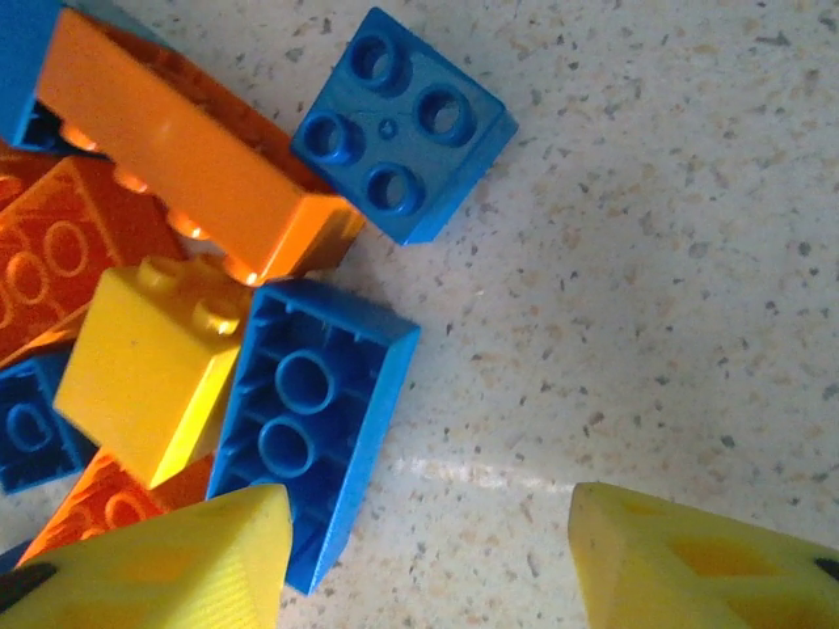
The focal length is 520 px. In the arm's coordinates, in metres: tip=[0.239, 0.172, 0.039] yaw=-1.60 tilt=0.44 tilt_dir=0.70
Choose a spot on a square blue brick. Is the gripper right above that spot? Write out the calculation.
Square blue brick: at (400, 125)
Going straight down, the gripper lands at: (467, 447)
Error right in the picture: about -0.007 m
Error up in the picture: about 0.069 m
Picture right, in the arm's axes = (cos(yaw), sin(yaw)) = (cos(-1.60), sin(-1.60)) = (-0.029, -1.000)
Picture up, in the arm's axes = (-sin(yaw), cos(yaw)) = (1.000, -0.029)
Move = error right * picture right + error up * picture up = -0.007 * (-0.029, -1.000) + 0.069 * (1.000, -0.029) = (0.069, 0.005) m
New position = tip + move = (0.239, 0.172) + (0.069, 0.005) = (0.308, 0.177) m
Length of the move = sqrt(0.069^2 + 0.005^2) = 0.069 m
Lined up (within 0.02 m)? 0.069 >= 0.02, so no
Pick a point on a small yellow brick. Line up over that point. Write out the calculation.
Small yellow brick: at (146, 374)
Going straight down, the gripper lands at: (467, 447)
Error right in the picture: about -0.062 m
Error up in the picture: about 0.021 m
Picture right, in the arm's axes = (cos(yaw), sin(yaw)) = (cos(-1.60), sin(-1.60)) = (-0.029, -1.000)
Picture up, in the arm's axes = (-sin(yaw), cos(yaw)) = (1.000, -0.029)
Move = error right * picture right + error up * picture up = -0.062 * (-0.029, -1.000) + 0.021 * (1.000, -0.029) = (0.023, 0.061) m
New position = tip + move = (0.239, 0.172) + (0.023, 0.061) = (0.262, 0.233) m
Length of the move = sqrt(0.023^2 + 0.061^2) = 0.065 m
Lined up already (within 0.02 m)? 0.065 >= 0.02, so no
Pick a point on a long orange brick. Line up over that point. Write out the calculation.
Long orange brick: at (185, 150)
Going straight down, the gripper lands at: (467, 447)
Error right in the picture: about -0.046 m
Error up in the picture: about 0.066 m
Picture right, in the arm's axes = (cos(yaw), sin(yaw)) = (cos(-1.60), sin(-1.60)) = (-0.029, -1.000)
Picture up, in the arm's axes = (-sin(yaw), cos(yaw)) = (1.000, -0.029)
Move = error right * picture right + error up * picture up = -0.046 * (-0.029, -1.000) + 0.066 * (1.000, -0.029) = (0.067, 0.044) m
New position = tip + move = (0.239, 0.172) + (0.067, 0.044) = (0.306, 0.216) m
Length of the move = sqrt(0.067^2 + 0.044^2) = 0.080 m
Lined up already (within 0.02 m)? 0.080 >= 0.02, so no
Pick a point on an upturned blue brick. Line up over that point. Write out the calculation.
Upturned blue brick: at (316, 419)
Going straight down, the gripper lands at: (467, 447)
Error right in the picture: about -0.028 m
Error up in the picture: about 0.010 m
Picture right, in the arm's axes = (cos(yaw), sin(yaw)) = (cos(-1.60), sin(-1.60)) = (-0.029, -1.000)
Picture up, in the arm's axes = (-sin(yaw), cos(yaw)) = (1.000, -0.029)
Move = error right * picture right + error up * picture up = -0.028 * (-0.029, -1.000) + 0.010 * (1.000, -0.029) = (0.011, 0.028) m
New position = tip + move = (0.239, 0.172) + (0.011, 0.028) = (0.250, 0.200) m
Length of the move = sqrt(0.011^2 + 0.028^2) = 0.030 m
Lined up already (within 0.02 m)? 0.030 >= 0.02, so no
